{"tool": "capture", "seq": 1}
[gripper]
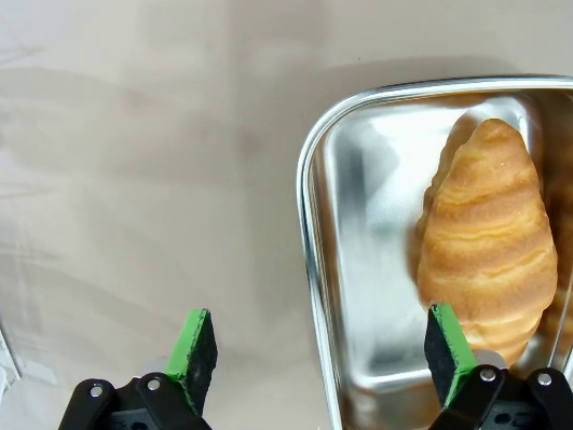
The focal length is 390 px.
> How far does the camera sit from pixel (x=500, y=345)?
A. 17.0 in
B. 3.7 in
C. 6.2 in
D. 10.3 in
C.
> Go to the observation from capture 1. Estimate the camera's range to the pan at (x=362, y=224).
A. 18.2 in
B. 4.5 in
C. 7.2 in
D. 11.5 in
C.
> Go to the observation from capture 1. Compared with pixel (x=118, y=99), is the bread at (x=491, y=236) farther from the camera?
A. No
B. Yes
A.
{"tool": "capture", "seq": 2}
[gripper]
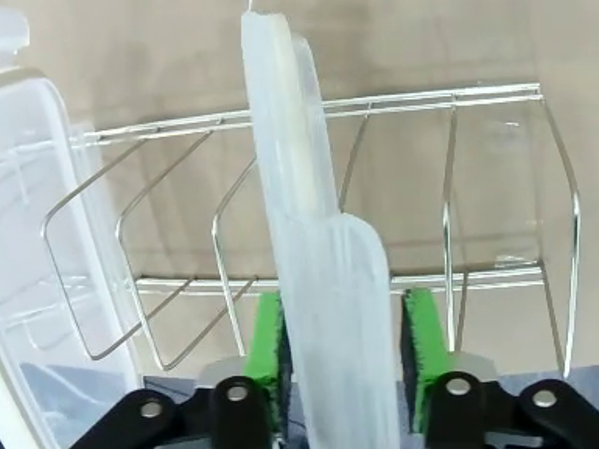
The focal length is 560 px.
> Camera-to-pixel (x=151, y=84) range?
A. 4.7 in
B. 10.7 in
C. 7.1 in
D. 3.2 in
B.
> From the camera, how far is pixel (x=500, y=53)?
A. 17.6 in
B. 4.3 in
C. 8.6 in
C.
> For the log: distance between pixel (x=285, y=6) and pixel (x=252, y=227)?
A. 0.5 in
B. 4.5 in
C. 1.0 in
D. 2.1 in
B.
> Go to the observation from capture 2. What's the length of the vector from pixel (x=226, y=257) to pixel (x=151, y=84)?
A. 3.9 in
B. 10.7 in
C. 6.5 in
A.
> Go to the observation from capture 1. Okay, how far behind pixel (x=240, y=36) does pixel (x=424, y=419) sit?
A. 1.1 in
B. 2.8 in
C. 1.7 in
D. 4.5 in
C.
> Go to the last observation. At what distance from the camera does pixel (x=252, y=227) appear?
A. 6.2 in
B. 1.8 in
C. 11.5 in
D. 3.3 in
C.
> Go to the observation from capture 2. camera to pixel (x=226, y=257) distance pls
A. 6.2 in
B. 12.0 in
B.
